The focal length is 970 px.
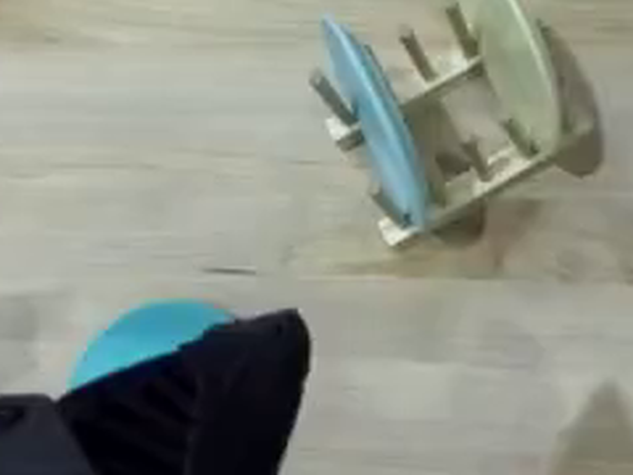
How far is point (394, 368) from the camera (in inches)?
20.12

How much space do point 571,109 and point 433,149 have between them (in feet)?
0.259

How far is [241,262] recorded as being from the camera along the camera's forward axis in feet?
1.826

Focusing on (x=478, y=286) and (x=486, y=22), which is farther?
(x=478, y=286)

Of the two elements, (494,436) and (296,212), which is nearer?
(494,436)

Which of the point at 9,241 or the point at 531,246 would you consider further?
the point at 9,241

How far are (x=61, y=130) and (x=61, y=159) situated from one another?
0.019m

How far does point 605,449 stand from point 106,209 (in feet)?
1.033

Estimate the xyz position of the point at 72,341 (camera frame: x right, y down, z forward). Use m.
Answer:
(-0.132, 0.059, 0.578)

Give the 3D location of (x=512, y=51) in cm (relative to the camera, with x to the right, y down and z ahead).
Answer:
(9.1, -8.7, 44.3)

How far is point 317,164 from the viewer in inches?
21.94

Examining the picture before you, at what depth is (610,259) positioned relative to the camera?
0.486 meters

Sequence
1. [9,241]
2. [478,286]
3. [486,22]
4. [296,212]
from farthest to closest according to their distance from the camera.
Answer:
[9,241]
[296,212]
[478,286]
[486,22]

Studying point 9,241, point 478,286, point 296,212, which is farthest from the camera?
point 9,241

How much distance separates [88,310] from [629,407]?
1.003 feet

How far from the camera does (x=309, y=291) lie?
53.8cm

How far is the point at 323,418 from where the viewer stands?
20.35 inches

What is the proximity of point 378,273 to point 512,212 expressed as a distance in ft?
0.263

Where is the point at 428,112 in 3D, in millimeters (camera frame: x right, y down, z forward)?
(63, -70, 540)

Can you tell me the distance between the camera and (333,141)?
0.558 metres

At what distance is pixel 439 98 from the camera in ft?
1.771

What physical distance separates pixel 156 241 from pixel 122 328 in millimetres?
53

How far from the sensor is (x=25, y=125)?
0.627 m
